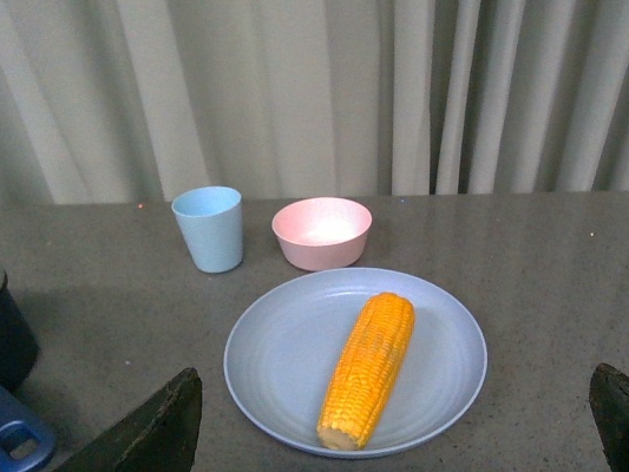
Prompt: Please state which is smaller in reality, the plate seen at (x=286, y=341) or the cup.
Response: cup

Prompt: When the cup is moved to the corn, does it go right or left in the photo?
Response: right

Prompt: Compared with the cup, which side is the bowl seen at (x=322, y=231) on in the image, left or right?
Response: right

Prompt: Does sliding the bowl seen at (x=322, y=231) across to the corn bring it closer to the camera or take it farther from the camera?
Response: closer

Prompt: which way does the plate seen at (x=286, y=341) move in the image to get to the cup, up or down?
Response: up

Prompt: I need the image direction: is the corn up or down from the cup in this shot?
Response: down

